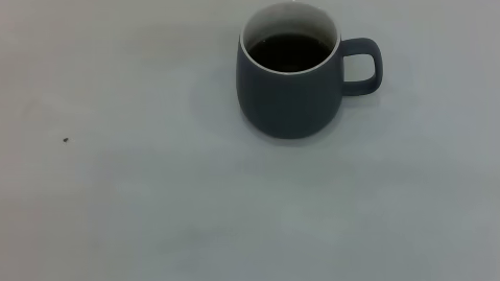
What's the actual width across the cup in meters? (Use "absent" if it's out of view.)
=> Around 0.106 metres.
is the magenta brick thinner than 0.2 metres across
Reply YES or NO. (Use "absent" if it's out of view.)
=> absent
